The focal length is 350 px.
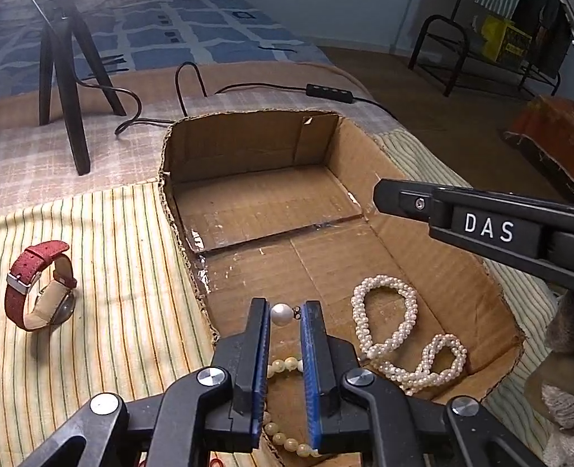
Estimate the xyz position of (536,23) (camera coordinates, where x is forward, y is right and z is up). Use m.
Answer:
(1.436, 1.581, 1.298)

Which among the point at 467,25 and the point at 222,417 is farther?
the point at 467,25

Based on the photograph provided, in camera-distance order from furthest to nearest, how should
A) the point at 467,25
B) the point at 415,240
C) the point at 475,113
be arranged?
the point at 467,25 > the point at 475,113 > the point at 415,240

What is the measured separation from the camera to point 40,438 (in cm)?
13.7

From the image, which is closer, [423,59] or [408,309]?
[408,309]

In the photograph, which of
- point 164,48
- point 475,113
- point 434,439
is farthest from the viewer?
point 475,113

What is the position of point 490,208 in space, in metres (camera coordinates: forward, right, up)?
(0.089, 0.060, 0.007)

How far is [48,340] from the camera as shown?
0.182m

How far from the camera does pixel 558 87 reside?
202.6cm

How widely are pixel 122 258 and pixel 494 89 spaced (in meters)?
2.548

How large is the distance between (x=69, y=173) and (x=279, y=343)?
255mm

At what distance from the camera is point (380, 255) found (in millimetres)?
279

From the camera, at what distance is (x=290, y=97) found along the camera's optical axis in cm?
45.1

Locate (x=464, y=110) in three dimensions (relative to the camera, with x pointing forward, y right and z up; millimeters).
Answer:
(1501, 901, 613)

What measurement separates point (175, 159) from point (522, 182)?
1.357m

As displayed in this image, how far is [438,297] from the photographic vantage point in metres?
0.242

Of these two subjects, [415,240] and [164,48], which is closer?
[415,240]

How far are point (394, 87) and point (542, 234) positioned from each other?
64.25 inches

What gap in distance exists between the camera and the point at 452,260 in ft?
0.755

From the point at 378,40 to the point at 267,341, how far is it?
2147 millimetres

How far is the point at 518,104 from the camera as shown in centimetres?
193.2

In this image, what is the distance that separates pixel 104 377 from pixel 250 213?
0.168m

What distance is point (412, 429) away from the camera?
0.205 ft
